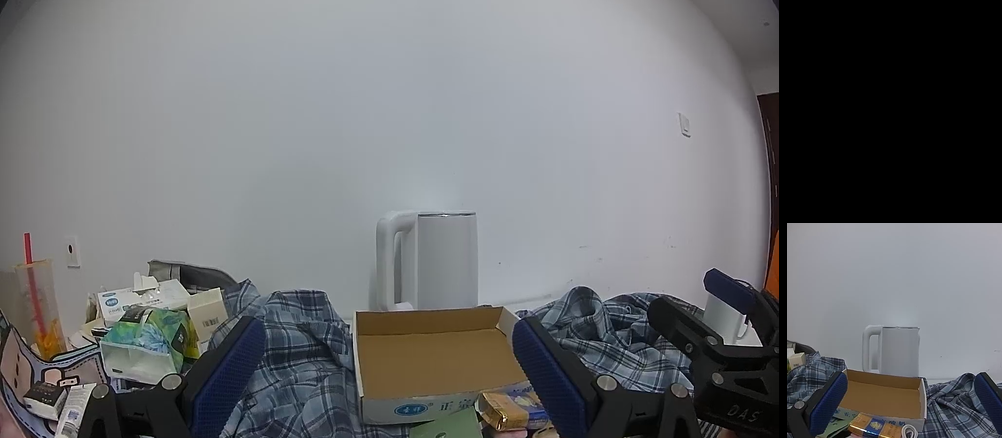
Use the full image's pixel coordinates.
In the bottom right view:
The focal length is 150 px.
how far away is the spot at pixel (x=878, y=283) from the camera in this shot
0.59 meters
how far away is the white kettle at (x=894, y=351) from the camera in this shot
0.47 meters
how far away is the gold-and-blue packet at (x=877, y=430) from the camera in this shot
0.21 meters
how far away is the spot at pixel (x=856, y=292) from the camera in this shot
0.61 meters
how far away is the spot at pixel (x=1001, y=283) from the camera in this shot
0.50 meters
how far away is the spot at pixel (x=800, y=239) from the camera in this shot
0.64 meters
